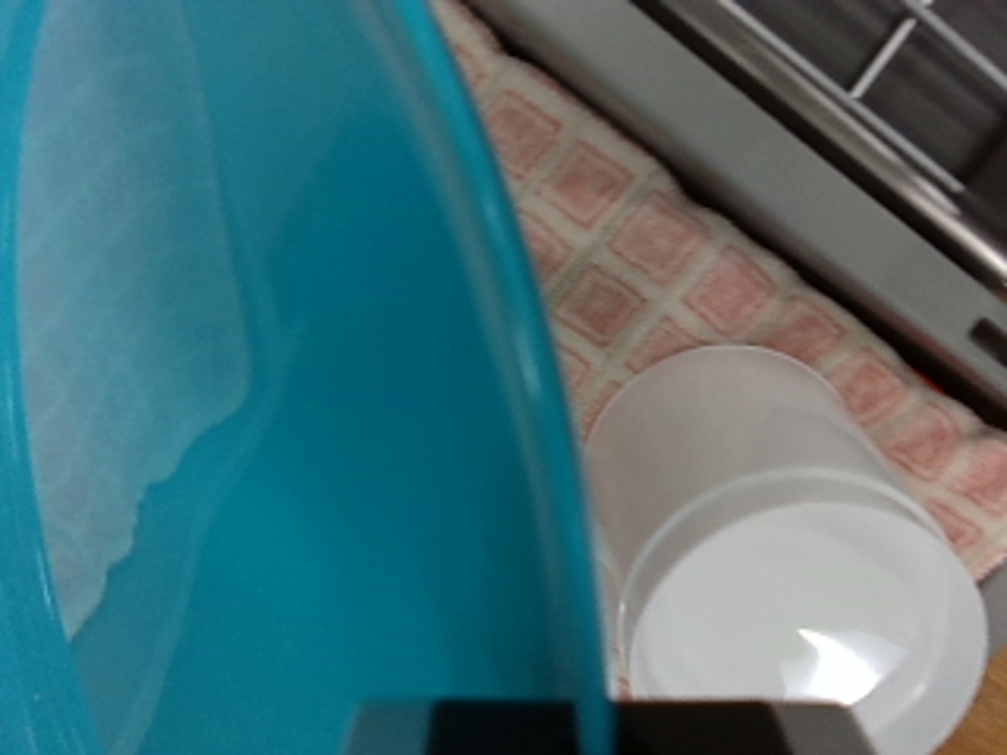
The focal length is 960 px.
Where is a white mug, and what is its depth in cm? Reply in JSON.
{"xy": [794, 545], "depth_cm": 17.8}
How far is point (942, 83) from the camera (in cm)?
28.3
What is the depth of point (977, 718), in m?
0.403
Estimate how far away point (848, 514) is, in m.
0.171
